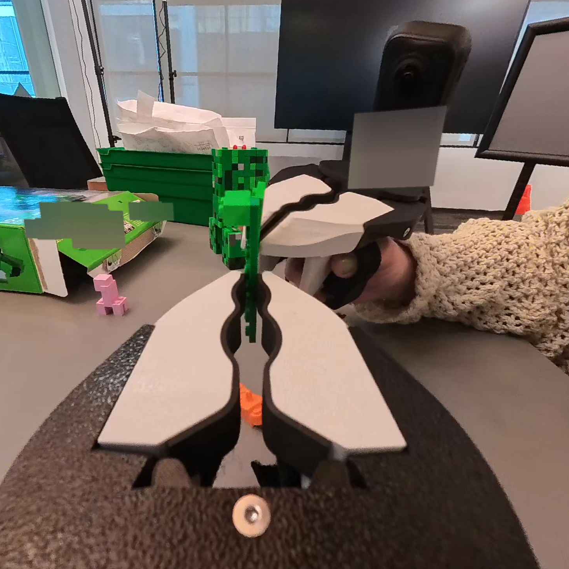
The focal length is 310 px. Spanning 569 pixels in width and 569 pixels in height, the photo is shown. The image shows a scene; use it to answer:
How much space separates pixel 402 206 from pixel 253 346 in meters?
0.156

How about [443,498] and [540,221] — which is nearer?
[443,498]

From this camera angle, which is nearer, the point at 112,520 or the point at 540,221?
the point at 112,520

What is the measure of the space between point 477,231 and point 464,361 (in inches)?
4.93

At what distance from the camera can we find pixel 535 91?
91.2 cm

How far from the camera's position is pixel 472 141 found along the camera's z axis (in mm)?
3853

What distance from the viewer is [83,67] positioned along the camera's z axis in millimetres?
3393

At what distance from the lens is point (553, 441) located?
8.36 inches

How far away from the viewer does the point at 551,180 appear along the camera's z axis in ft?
13.195

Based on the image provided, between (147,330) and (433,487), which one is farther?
(147,330)

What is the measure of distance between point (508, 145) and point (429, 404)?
112.9 centimetres

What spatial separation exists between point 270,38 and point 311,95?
159.2 centimetres

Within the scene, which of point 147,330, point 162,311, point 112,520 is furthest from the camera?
point 162,311

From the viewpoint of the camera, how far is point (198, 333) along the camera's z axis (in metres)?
0.089

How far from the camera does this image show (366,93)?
258.0 cm

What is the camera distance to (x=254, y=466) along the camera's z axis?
0.557 ft

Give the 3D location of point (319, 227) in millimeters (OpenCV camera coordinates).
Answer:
(15, -26, 153)

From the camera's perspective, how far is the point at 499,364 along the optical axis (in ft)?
0.917

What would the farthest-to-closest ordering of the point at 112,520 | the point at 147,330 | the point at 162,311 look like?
the point at 162,311 > the point at 147,330 > the point at 112,520

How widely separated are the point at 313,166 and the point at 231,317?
17.6 cm

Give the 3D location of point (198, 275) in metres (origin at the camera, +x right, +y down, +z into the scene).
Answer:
(-0.115, -0.011, 0.395)

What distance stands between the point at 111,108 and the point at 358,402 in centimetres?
477.1

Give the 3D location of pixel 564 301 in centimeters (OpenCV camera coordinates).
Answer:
(22.6, 1.6, 28.9)
